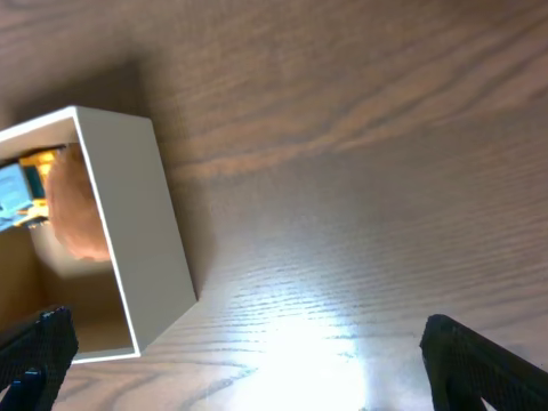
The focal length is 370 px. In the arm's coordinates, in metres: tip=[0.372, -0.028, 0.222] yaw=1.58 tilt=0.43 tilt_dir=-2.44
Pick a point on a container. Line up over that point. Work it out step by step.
Container: pixel (152, 228)
Where the gripper would land: (323, 218)
Error right in the picture ≈ -0.145 m
Error up in the picture ≈ -0.012 m
Picture right, in the arm's axes = (cos(yaw), sin(yaw)) = (cos(1.58), sin(1.58)) = (-0.009, 1.000)
Picture up, in the arm's axes = (-sin(yaw), cos(yaw)) = (-1.000, -0.009)
Move = error right · picture right + error up · picture up = -0.145 · (-0.009, 1.000) + (-0.012) · (-1.000, -0.009) = (0.013, -0.145) m
New position = tip + move = (0.372, -0.028) + (0.013, -0.145) = (0.385, -0.173) m
Distance to move = √(0.013² + (-0.145)²) = 0.146 m
Lined up already (within 0.02 m)? 0.146 ≥ 0.02, so no
